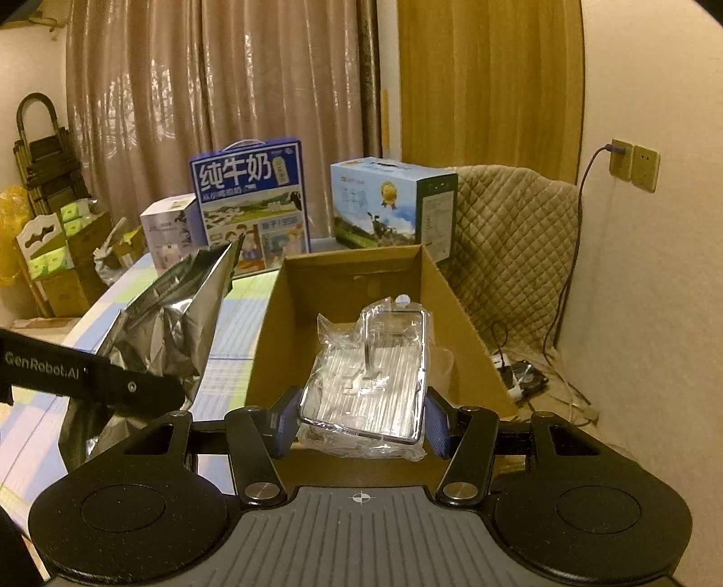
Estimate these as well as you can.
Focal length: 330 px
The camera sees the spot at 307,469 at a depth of 233 mm.
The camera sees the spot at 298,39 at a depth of 1182 mm.
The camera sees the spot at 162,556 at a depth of 35 mm.
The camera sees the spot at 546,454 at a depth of 64 mm.
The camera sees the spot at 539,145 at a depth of 719 mm.
